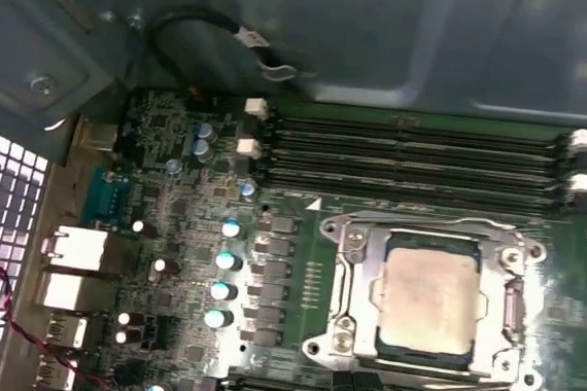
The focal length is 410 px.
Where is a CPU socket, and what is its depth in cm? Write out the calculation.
Location: (426, 308)
Endpoints: (332, 285), (523, 313)
Span in pixels = sqrt((523 - 332)^2 + (313 - 285)^2) = 193 px
Actual span ≈ 8.5 cm
Depth = focal length * actual span / span in pixels = 410 * 8.5 / 193 = 18.1 cm
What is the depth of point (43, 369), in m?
0.175
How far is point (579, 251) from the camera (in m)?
0.186
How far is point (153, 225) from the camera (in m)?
0.201
